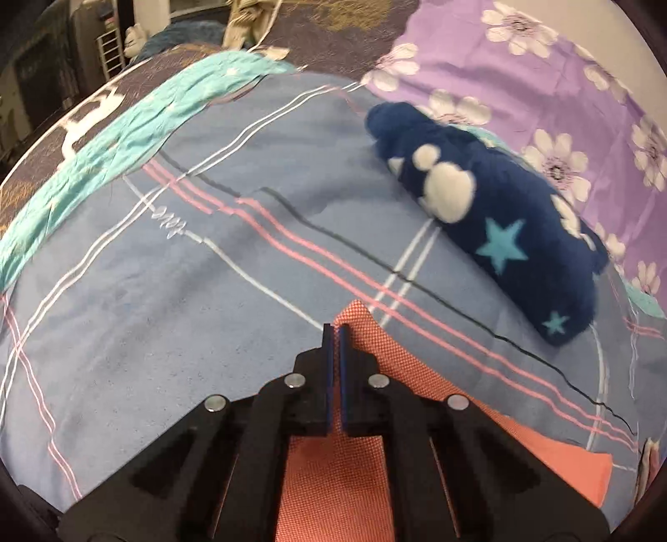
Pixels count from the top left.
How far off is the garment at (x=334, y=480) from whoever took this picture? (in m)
0.099 metres.
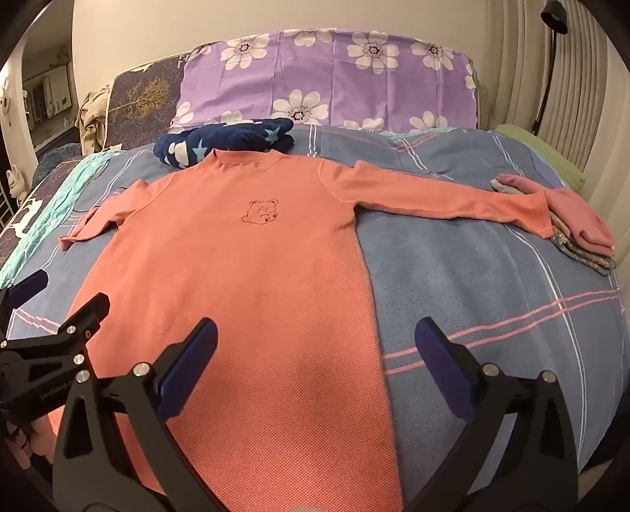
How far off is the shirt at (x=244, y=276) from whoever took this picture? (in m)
0.244 metres.
